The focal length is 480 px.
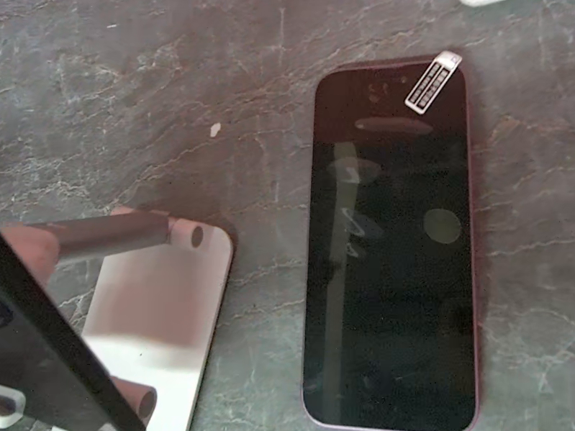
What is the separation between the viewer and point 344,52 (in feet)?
0.790

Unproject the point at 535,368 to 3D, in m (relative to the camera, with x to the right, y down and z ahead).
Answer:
(0.097, 0.056, 0.182)

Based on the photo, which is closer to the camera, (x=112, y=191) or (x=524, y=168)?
(x=524, y=168)

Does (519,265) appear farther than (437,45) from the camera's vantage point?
No

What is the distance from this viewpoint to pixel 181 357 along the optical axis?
227 mm

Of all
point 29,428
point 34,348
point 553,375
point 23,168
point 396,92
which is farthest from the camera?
point 23,168

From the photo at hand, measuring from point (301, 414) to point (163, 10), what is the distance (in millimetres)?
217

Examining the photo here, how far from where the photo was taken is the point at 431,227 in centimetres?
20.0

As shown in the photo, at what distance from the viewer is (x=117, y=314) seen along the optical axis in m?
0.243

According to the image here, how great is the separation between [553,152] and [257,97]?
143 millimetres

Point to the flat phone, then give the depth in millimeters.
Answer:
(391, 252), 204 millimeters

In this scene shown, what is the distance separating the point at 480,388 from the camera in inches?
7.23

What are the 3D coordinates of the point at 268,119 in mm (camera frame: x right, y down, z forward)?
(-8, -46, 246)

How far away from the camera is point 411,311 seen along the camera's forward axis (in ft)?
0.643

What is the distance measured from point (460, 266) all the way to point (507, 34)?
0.106 m

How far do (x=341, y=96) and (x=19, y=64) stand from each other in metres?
0.209

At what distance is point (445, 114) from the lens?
206 millimetres

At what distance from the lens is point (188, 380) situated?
0.732ft
